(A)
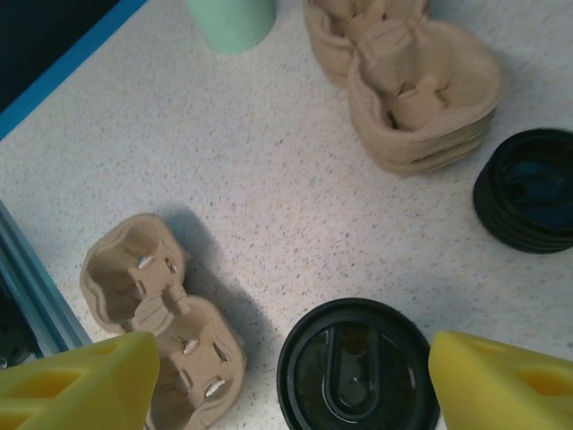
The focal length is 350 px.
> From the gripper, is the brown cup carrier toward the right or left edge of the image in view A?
left
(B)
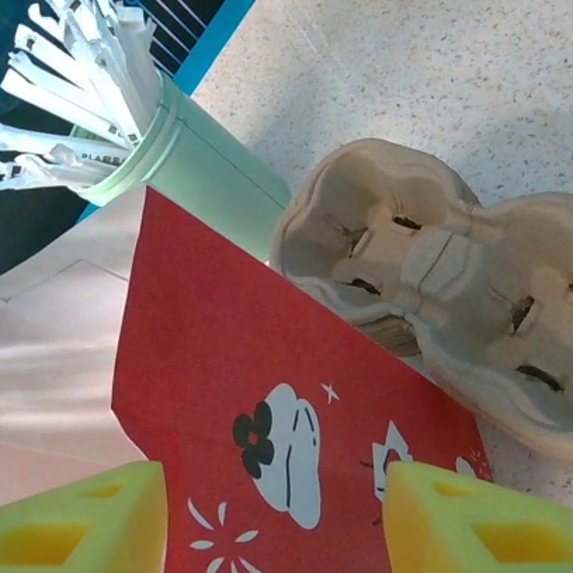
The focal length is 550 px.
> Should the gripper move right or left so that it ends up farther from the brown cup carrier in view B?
left
